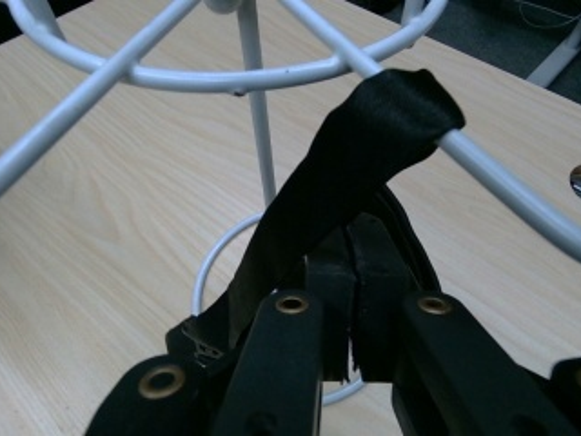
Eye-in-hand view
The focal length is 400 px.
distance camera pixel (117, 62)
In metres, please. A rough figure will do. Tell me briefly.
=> Depth: 0.08 m.
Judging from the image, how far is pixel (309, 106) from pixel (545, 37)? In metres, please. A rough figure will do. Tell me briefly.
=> Approximately 1.52 m.
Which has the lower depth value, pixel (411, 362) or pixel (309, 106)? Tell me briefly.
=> Pixel (411, 362) is nearer the lens.
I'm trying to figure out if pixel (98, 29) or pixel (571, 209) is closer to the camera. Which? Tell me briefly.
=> The closer one is pixel (571, 209).
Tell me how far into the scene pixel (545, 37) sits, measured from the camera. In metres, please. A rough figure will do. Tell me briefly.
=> Roughly 1.41 m from the viewpoint.
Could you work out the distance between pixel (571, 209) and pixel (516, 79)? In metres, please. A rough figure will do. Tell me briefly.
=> My estimate is 0.15 m.
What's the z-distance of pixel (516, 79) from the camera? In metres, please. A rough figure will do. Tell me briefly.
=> Around 0.37 m.
